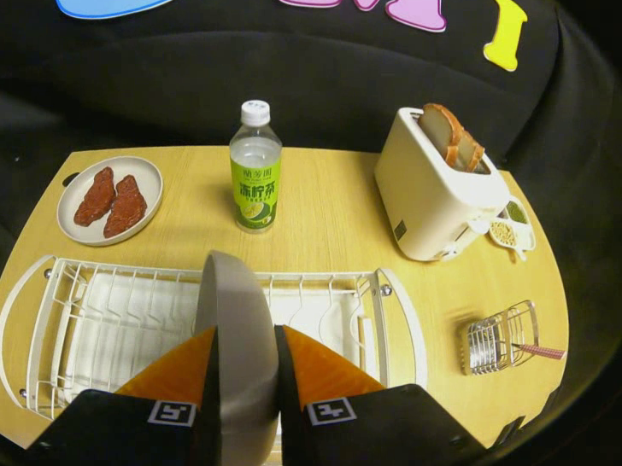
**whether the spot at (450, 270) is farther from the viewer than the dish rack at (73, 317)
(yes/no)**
Yes

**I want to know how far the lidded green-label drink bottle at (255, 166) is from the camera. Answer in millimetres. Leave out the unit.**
295

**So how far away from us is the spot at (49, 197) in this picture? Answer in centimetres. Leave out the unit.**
38.1

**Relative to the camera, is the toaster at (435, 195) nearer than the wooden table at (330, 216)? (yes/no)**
Yes

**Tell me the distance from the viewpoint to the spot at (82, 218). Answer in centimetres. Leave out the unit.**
35.0

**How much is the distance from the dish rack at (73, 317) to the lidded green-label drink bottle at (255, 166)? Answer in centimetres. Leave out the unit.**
33.5

